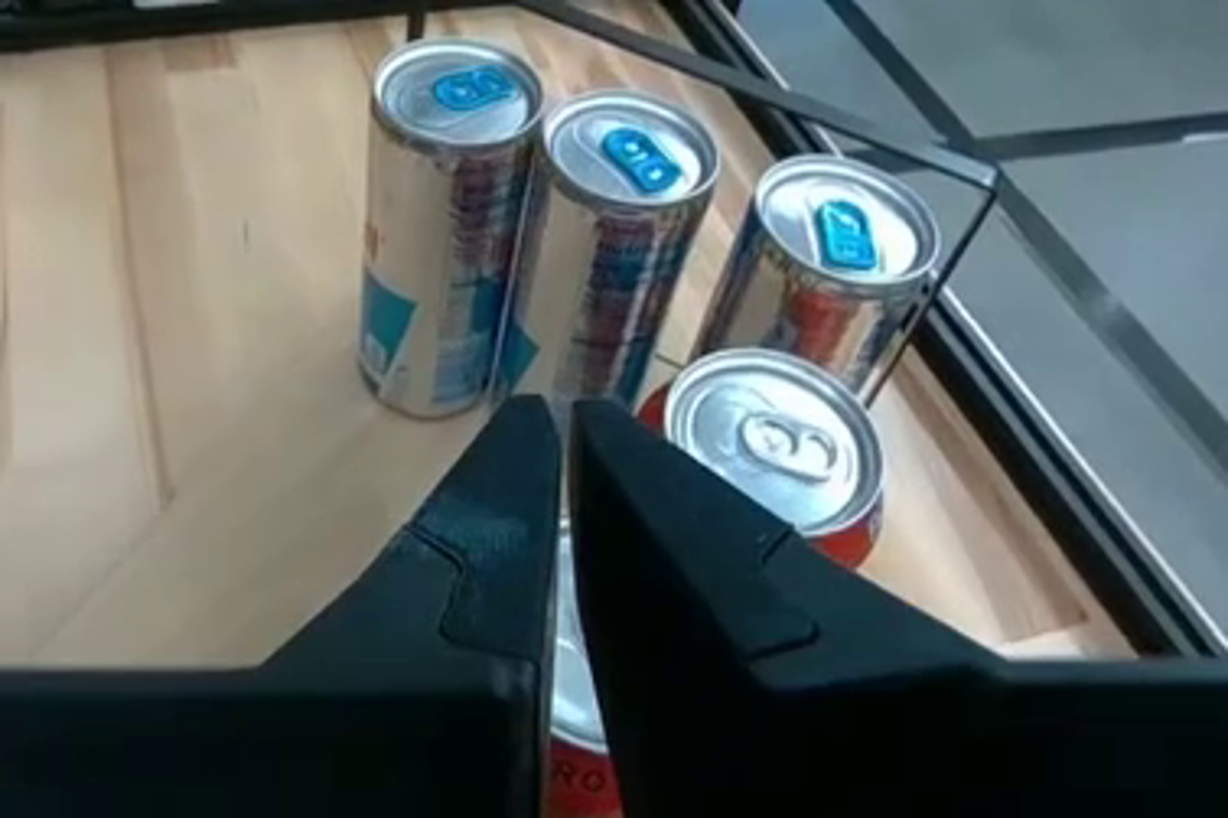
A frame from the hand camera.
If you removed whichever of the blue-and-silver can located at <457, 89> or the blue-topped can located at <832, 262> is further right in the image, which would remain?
the blue-and-silver can
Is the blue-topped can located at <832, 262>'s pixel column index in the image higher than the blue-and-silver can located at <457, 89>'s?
yes
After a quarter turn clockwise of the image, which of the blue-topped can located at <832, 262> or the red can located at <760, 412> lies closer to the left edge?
the red can
